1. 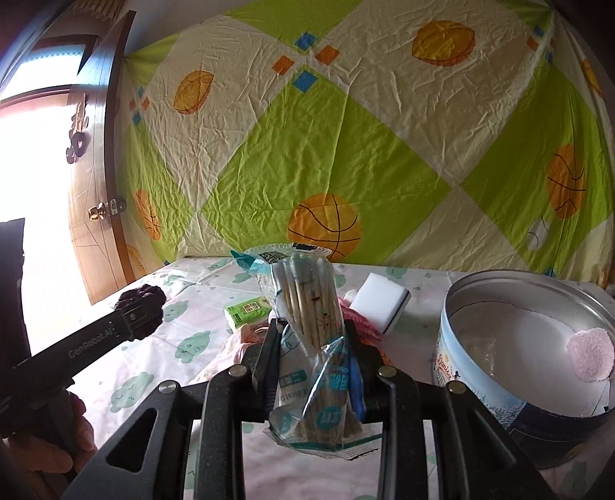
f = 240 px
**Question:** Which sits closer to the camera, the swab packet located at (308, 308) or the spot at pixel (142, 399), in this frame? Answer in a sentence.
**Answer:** Measured from the camera, the closer of the swab packet located at (308, 308) and the spot at pixel (142, 399) is the swab packet located at (308, 308).

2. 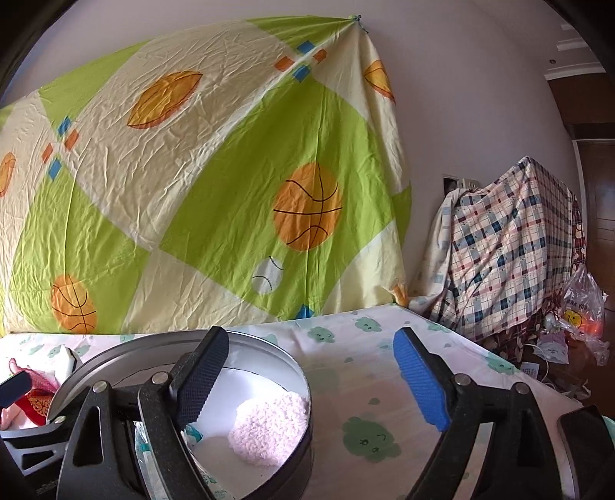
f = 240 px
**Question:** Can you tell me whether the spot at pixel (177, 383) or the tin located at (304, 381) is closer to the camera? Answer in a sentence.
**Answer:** Of the spot at pixel (177, 383) and the tin located at (304, 381), the camera is closer to the spot at pixel (177, 383).

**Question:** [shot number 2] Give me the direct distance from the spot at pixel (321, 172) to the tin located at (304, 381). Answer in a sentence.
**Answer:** The distance separating the spot at pixel (321, 172) and the tin located at (304, 381) is roughly 0.366 meters.

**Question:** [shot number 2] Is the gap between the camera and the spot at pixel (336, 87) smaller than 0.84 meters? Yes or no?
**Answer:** Yes

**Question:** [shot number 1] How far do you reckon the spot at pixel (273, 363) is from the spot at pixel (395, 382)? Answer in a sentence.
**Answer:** The spot at pixel (273, 363) and the spot at pixel (395, 382) are 0.046 meters apart.

